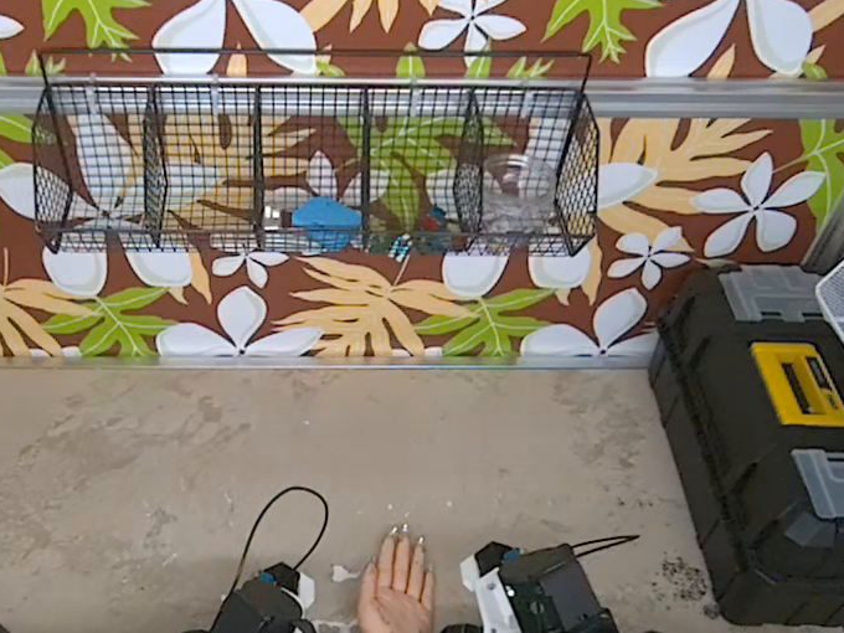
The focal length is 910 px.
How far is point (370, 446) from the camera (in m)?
1.157
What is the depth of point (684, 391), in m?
1.064
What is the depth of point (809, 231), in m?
1.108
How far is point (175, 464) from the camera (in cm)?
113.2
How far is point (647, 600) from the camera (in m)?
1.005
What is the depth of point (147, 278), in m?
1.173
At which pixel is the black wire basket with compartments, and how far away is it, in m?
(230, 152), 1.002 m
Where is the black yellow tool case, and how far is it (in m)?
(808, 504), 0.869 m
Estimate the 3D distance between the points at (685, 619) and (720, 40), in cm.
60.8
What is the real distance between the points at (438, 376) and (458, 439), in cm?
10.9
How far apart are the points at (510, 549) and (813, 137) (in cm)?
60.1
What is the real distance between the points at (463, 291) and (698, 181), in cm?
29.7
